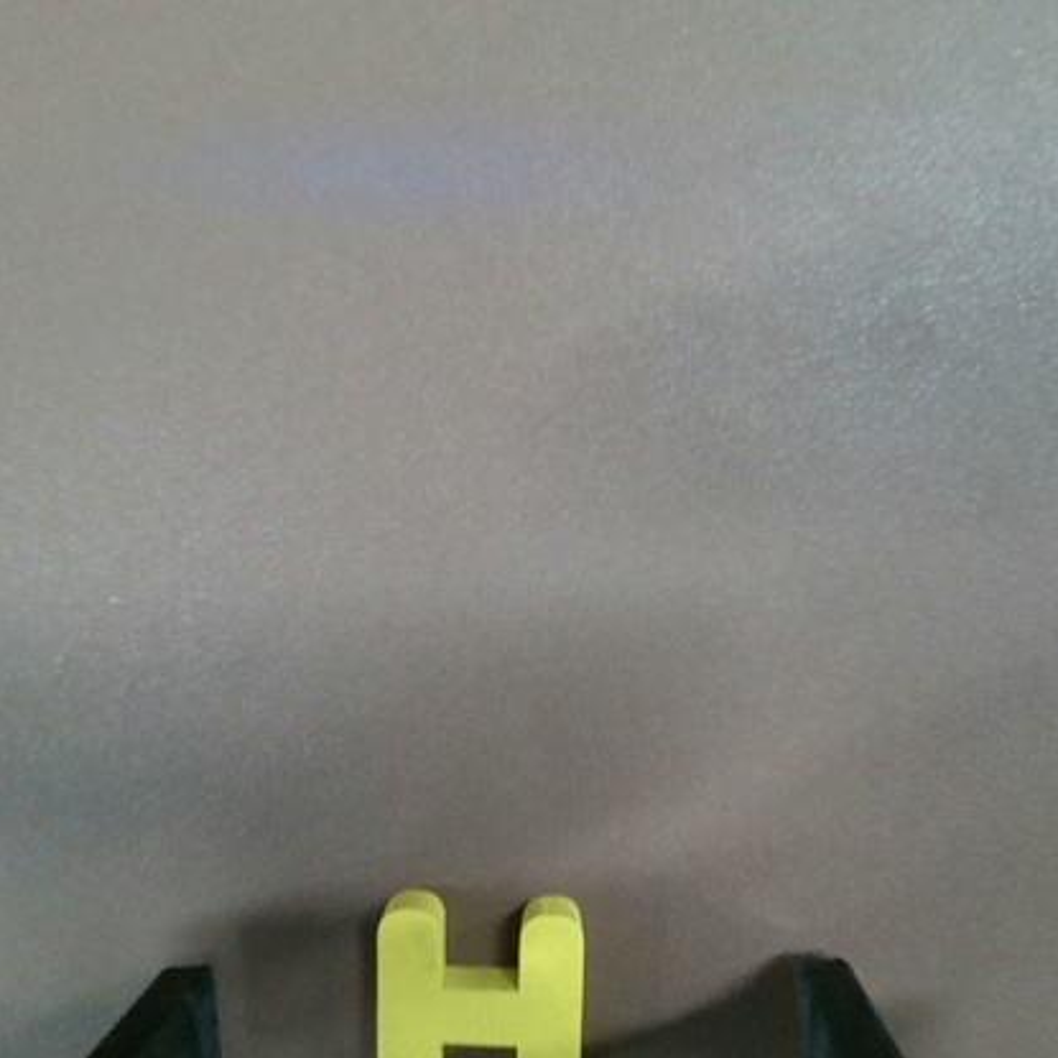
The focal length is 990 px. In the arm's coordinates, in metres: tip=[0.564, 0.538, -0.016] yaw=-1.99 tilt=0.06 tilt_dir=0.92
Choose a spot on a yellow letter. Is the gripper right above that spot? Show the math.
Yellow letter: at (434, 1005)
Where the gripper would land: (509, 974)
Error right in the image ~ -0.007 m
Error up in the image ~ 0.007 m (measured in the arm's xy plane; from this camera angle, the point appears below the landing spot)
Image right, in the arm's axes = (cos(yaw), sin(yaw)) = (cos(-1.99), sin(-1.99)) = (-0.407, -0.913)
Image up, in the arm's axes = (-sin(yaw), cos(yaw)) = (0.913, -0.407)
Move = error right * image right + error up * image up = -0.007 * (-0.407, -0.913) + 0.007 * (0.913, -0.407) = (0.009, 0.004) m
Goal = tip + move = (0.564, 0.538) + (0.009, 0.004) = (0.573, 0.542) m
Distance to move = sqrt(0.009**2 + 0.004**2) = 0.010 m
Lined up (within 0.02 m)? 0.010 < 0.02, so yes
